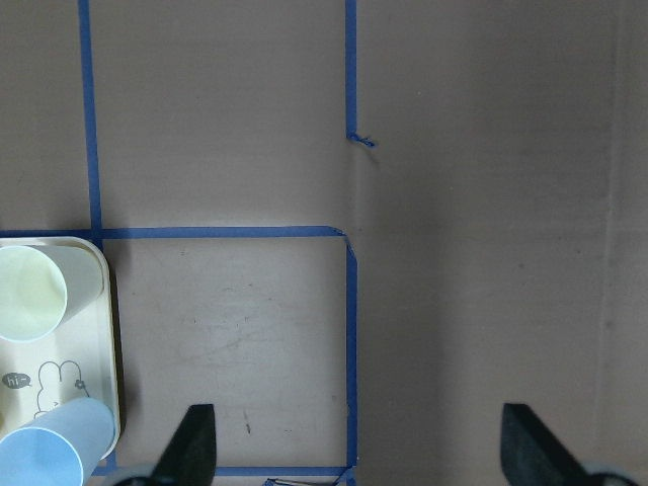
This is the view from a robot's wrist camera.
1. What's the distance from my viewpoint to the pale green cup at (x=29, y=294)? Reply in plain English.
The camera is separated from the pale green cup at (x=29, y=294) by 42.4 cm.
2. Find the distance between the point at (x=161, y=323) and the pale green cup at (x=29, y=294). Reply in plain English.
A straight line from the point at (x=161, y=323) to the pale green cup at (x=29, y=294) would be 11.8 cm long.
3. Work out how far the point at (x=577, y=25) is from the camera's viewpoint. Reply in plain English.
The distance between the lens and the point at (x=577, y=25) is 41.5 cm.
